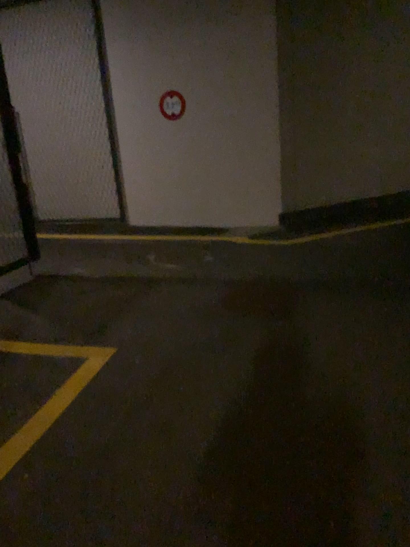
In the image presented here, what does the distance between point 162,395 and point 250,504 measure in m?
0.96

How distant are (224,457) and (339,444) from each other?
0.55m

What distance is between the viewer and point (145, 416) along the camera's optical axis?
2.52m

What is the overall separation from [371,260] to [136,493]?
3723 mm

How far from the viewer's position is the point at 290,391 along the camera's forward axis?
2.66 m

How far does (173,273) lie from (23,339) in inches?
71.9

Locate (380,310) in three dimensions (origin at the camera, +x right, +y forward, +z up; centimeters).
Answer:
(140, 366, -34)

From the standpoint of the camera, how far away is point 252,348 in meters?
3.20

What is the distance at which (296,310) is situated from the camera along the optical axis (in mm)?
3809

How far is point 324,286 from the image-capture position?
4.29 metres

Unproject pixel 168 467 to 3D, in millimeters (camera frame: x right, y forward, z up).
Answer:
(-163, 2119, -924)

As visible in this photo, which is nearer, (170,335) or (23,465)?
(23,465)

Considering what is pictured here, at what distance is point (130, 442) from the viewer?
2318mm

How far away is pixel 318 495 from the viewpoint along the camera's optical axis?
6.22 ft

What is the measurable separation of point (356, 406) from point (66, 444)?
5.04ft

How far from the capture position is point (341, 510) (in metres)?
1.81

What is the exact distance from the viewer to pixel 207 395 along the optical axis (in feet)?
8.77

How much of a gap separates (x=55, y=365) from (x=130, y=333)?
0.63 metres

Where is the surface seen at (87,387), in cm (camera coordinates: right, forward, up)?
(-73, 286, -74)

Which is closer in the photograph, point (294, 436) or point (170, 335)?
point (294, 436)
